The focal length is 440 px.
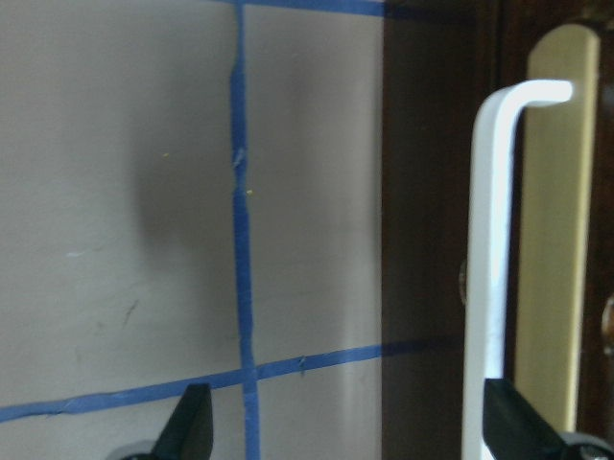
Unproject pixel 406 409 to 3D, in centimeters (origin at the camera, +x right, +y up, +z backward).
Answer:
(6.6, -12.6, -30.8)

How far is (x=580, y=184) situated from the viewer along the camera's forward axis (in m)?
0.163

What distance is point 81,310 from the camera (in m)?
0.265

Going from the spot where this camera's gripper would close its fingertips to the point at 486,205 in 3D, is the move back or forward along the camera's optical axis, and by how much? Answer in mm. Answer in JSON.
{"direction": "forward", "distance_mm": 21}

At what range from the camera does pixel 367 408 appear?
0.332 m

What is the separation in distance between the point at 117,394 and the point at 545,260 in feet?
0.827

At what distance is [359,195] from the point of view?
0.316 meters

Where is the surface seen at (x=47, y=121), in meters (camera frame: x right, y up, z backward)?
(-0.150, 0.062, -0.252)

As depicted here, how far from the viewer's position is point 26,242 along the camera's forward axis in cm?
25.4

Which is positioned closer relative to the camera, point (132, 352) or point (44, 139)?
point (44, 139)

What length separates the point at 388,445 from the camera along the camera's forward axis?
13.07 inches

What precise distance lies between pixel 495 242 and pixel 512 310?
0.032 meters

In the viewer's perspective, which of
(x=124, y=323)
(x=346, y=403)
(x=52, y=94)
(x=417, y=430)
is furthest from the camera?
(x=346, y=403)

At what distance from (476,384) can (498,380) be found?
54mm

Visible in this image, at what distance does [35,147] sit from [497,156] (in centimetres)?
24.3

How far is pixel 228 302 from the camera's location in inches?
11.52

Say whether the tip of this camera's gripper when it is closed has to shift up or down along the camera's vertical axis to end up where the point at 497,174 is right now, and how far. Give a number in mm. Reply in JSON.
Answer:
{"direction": "up", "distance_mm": 80}

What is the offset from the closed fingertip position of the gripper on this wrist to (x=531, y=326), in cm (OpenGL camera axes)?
(7.9, 1.8, -2.2)

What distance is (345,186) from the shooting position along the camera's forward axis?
31.2 centimetres

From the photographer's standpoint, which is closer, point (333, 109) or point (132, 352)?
point (132, 352)

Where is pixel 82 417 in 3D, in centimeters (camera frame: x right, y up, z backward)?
(-14.0, -11.5, -27.0)

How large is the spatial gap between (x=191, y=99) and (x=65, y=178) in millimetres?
87

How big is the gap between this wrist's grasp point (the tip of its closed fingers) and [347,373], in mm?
171

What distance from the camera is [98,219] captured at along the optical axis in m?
0.264

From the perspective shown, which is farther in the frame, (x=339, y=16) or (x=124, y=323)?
(x=339, y=16)

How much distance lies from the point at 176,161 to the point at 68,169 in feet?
0.197

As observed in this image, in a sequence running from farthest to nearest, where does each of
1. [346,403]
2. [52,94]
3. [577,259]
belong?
[346,403], [52,94], [577,259]
